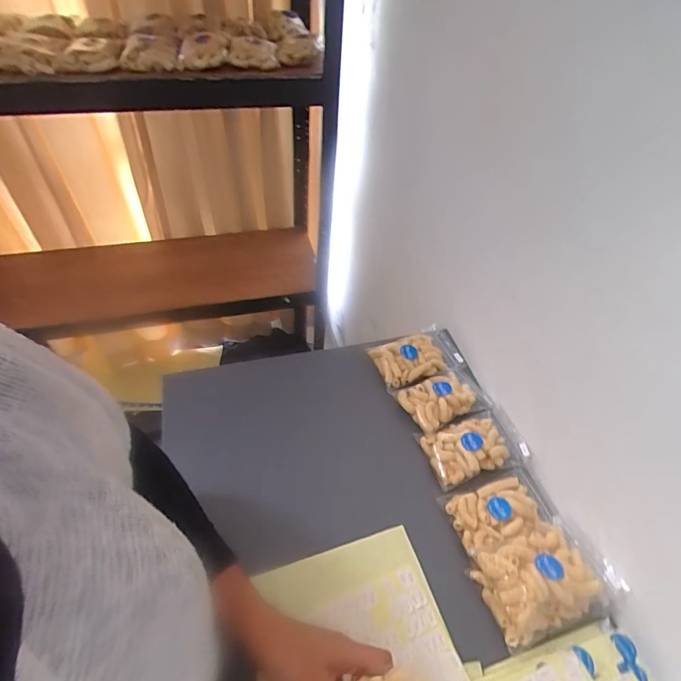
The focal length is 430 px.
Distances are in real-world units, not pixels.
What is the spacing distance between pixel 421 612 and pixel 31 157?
43.48 inches

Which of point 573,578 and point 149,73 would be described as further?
point 149,73

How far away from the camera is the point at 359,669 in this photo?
360 millimetres

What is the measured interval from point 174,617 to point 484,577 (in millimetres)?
374

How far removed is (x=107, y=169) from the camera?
95.6 cm

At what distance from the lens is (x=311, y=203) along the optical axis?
42.37 inches

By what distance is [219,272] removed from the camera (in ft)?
3.77

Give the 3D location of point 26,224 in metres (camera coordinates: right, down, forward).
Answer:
(-0.760, -0.280, 1.030)

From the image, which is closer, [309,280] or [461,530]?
[461,530]

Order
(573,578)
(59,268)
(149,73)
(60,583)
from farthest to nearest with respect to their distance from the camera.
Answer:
(59,268)
(149,73)
(573,578)
(60,583)

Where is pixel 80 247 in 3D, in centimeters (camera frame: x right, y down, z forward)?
(-67.0, -23.9, 110.0)

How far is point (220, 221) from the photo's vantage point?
3.732 feet

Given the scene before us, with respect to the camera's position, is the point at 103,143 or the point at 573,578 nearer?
the point at 573,578

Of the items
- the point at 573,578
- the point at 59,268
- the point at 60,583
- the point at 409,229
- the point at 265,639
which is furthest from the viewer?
the point at 409,229

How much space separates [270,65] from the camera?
2.154 feet

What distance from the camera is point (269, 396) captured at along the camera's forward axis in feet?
2.19

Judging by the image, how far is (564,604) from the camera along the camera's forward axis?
1.489 feet

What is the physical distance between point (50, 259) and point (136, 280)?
21.3 centimetres

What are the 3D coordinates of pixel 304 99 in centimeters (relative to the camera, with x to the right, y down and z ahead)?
(-6.1, -40.8, 72.0)

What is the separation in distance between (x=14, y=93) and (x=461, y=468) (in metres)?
0.84

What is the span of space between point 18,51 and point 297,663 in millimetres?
844

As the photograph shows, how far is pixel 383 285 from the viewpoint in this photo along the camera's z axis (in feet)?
5.40

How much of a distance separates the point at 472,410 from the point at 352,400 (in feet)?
0.60
